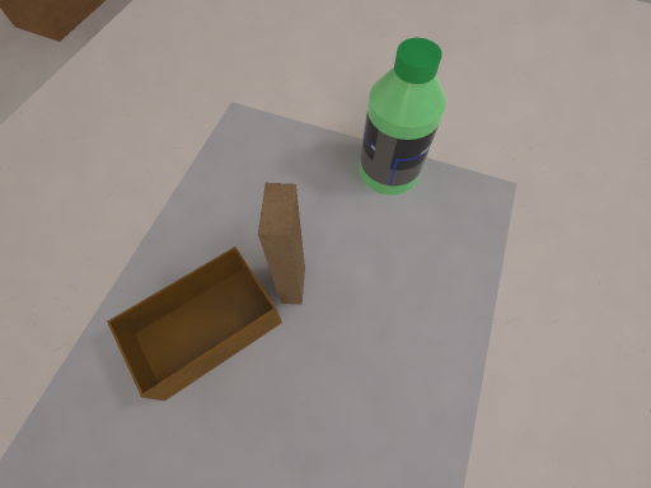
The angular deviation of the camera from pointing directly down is 26 degrees.
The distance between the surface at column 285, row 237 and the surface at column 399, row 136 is 14.0 cm.
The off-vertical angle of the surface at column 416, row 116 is 32 degrees.
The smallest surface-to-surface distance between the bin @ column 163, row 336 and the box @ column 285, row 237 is 0.8 cm.
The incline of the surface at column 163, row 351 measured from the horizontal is 0 degrees.
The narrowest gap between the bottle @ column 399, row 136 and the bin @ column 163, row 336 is 13.7 cm.
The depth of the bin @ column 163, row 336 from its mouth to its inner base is 3.8 cm.
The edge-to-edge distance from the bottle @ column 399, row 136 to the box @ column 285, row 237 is 10.1 cm.
